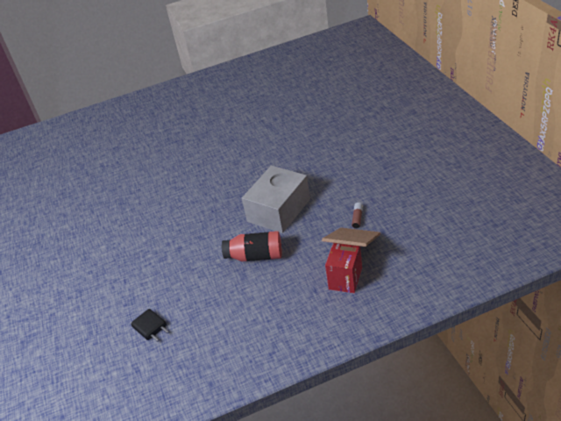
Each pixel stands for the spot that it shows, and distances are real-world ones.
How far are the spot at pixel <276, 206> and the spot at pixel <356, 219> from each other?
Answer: ~5.3 inches
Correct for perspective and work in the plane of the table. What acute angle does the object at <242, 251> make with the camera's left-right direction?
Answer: ~1°
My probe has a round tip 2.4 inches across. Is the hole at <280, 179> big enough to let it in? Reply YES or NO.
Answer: NO
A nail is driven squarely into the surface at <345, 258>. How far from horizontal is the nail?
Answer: ~90°
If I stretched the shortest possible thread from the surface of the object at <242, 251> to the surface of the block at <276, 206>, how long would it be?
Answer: ~1.0 inches
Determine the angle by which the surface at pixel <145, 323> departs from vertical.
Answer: ~90°
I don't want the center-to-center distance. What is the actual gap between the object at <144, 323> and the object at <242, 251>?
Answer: ~5.5 inches
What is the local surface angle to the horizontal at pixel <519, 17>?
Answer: ~90°
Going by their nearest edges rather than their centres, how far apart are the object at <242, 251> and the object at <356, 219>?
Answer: ~4.8 inches
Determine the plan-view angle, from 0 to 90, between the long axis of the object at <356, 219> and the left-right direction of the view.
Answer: ~80°
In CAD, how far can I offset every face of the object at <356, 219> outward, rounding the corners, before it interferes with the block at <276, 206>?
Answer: ~3.3 inches
